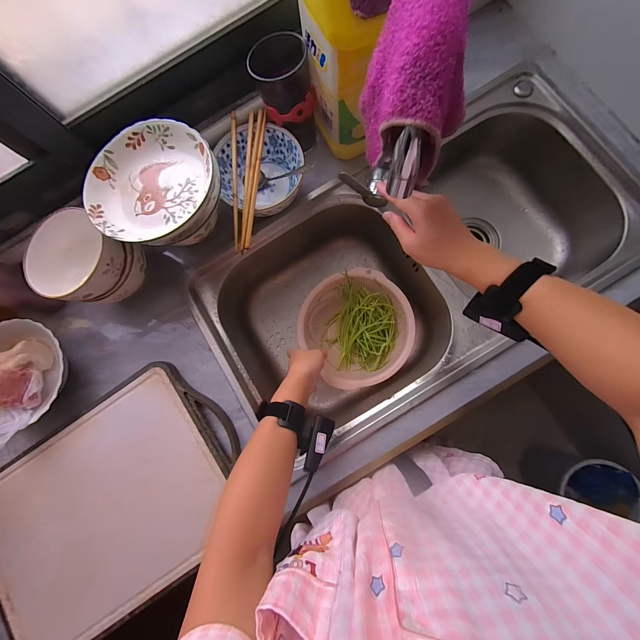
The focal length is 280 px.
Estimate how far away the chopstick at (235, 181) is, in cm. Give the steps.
Edges: (233, 111), (237, 252)
Real span ~ 21.8 cm
Span in the image = sqrt((237 - 233)**2 + (252 - 111)**2) = 141 px
Distance = focal length * real span / span in the image = 280 * 21.8 / 141 = 43.3 cm
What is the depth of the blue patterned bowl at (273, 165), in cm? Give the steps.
Edges: (268, 122), (268, 217)
Real span ~ 15.8 cm
Span in the image = 217 - 122 = 95 px
Distance = focal length * real span / span in the image = 280 * 15.8 / 95 = 46.6 cm
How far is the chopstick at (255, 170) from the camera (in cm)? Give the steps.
Edges: (262, 108), (247, 249)
Real span ~ 21.7 cm
Span in the image = sqrt((262 - 247)**2 + (249 - 108)**2) = 142 px
Distance = focal length * real span / span in the image = 280 * 21.7 / 142 = 42.8 cm
